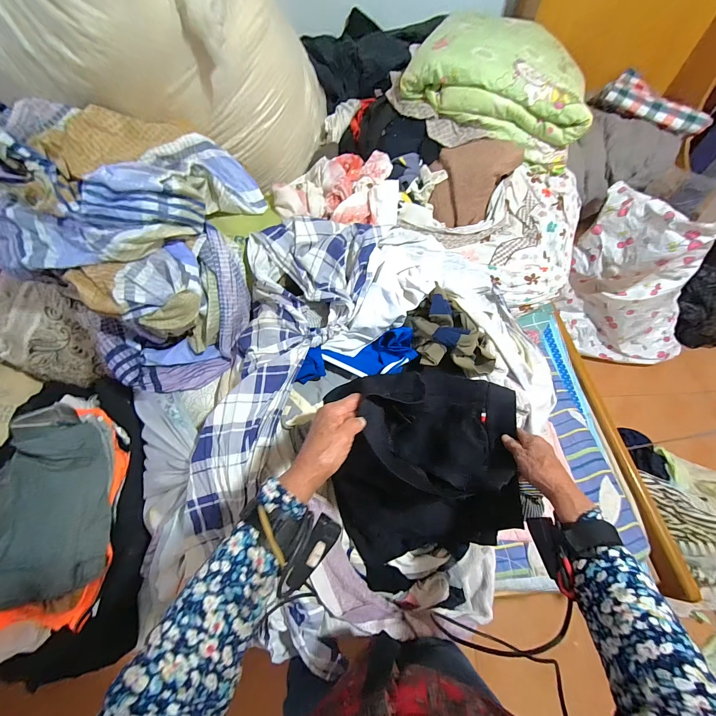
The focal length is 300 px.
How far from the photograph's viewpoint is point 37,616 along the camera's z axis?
60.0 cm

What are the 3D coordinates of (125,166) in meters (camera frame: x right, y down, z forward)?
(-0.397, -0.328, 0.521)

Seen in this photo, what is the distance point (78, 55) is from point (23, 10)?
0.07m

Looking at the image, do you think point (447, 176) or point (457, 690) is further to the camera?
point (447, 176)

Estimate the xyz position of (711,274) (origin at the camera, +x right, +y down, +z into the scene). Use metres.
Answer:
(1.656, -0.393, 1.428)

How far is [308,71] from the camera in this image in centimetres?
89.7

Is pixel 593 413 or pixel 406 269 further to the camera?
pixel 593 413

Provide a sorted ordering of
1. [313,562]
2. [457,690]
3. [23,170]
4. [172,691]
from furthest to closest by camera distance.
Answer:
[23,170]
[457,690]
[313,562]
[172,691]

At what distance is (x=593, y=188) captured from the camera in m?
1.23

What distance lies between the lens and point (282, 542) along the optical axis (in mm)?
293

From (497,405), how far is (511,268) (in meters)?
0.51

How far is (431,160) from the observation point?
87.2 centimetres

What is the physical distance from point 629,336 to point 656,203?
604 mm

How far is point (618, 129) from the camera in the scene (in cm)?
114.1

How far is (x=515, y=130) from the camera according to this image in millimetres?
859

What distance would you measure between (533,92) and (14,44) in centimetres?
107.3

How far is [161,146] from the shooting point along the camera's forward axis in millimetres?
573

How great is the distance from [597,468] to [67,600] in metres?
1.22

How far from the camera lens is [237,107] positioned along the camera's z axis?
0.71 metres

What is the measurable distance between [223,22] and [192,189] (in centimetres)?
32.4

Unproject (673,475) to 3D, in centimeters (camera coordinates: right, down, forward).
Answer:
(113.0, 42.1, 109.0)

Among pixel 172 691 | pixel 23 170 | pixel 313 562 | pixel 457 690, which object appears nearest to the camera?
pixel 172 691

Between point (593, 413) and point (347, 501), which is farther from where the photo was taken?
point (593, 413)
